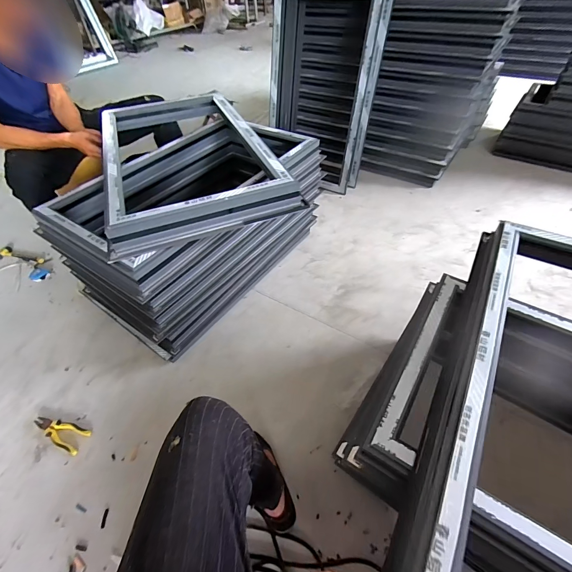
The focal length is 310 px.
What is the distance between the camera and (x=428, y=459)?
500 mm

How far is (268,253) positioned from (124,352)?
664mm

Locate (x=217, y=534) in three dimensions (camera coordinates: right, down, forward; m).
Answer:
(-0.088, 0.315, 0.397)

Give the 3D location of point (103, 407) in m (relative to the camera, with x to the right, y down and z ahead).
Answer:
(-0.590, 0.393, 1.010)

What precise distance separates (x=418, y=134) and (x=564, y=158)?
98.8 centimetres

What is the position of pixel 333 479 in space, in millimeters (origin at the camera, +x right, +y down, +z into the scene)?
(128, 528, 851)

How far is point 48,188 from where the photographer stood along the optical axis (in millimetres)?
1235

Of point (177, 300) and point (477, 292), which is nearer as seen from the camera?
point (477, 292)

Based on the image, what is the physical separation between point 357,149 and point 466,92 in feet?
1.767

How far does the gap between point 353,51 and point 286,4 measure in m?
0.414

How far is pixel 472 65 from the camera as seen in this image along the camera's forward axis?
4.529 feet

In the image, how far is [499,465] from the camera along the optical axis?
114.5 centimetres

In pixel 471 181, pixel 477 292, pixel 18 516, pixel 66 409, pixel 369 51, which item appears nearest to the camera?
pixel 477 292

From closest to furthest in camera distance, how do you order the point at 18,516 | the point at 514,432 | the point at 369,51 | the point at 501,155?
1. the point at 18,516
2. the point at 514,432
3. the point at 369,51
4. the point at 501,155

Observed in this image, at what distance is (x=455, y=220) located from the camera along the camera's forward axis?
1568 mm

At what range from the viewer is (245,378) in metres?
1.055

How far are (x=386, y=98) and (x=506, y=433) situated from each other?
5.197 ft

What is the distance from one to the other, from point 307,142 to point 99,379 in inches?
44.58

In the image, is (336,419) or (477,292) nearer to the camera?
(477,292)

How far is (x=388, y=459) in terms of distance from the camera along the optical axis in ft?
1.755

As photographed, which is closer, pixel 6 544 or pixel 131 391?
pixel 6 544

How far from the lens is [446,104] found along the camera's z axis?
4.977ft

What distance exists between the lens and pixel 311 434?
0.927 meters
